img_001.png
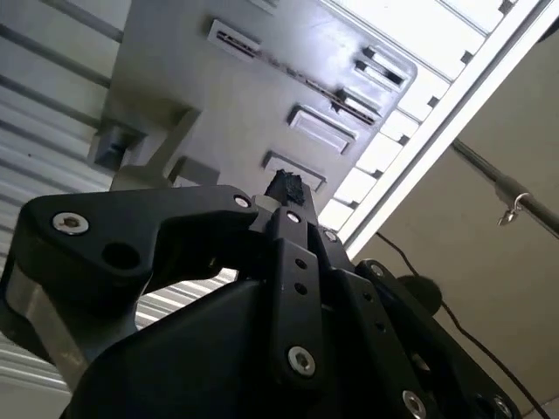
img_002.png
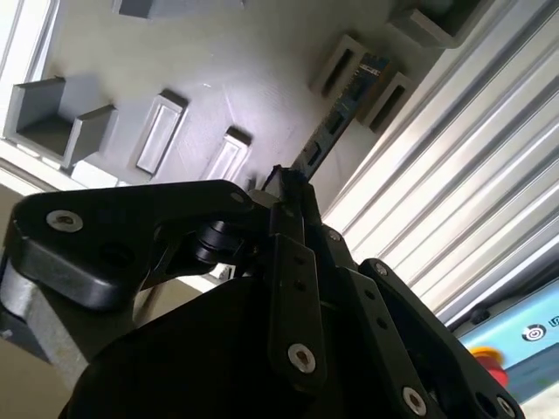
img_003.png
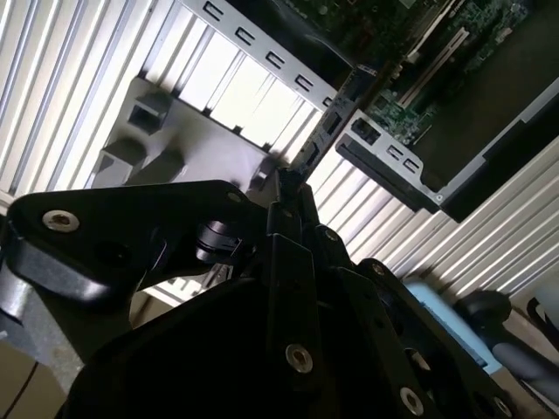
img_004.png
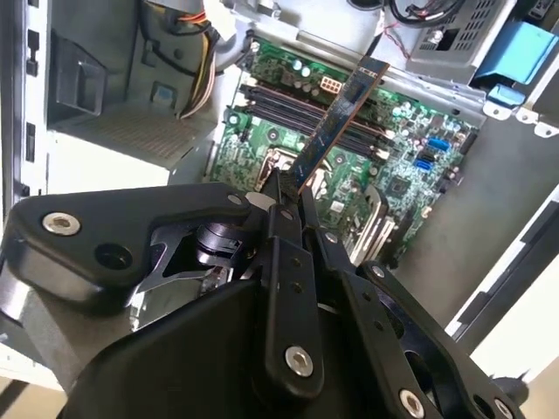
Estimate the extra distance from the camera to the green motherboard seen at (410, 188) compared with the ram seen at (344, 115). 23.5 cm.
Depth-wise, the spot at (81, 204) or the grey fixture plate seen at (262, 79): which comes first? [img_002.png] The spot at (81, 204).
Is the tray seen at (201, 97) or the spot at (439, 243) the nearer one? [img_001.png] The tray seen at (201, 97).
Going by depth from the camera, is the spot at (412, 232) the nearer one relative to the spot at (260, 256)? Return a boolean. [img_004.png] False
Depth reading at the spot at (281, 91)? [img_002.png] 21.8 cm.
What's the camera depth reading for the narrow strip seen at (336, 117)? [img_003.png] 14.4 cm.
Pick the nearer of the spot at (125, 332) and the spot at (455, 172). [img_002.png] The spot at (125, 332).
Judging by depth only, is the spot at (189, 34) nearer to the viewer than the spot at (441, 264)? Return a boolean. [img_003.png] True
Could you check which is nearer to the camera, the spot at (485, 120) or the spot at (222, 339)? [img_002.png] The spot at (222, 339).
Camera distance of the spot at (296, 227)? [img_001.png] 11.6 cm.
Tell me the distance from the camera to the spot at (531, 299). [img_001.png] 163.1 cm.
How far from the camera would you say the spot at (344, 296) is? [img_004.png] 9.1 cm.
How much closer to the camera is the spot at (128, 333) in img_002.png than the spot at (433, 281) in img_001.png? 147.8 cm.
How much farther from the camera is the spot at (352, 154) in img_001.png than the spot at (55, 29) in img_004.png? 11.4 cm.
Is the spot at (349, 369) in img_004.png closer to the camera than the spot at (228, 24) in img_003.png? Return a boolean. True
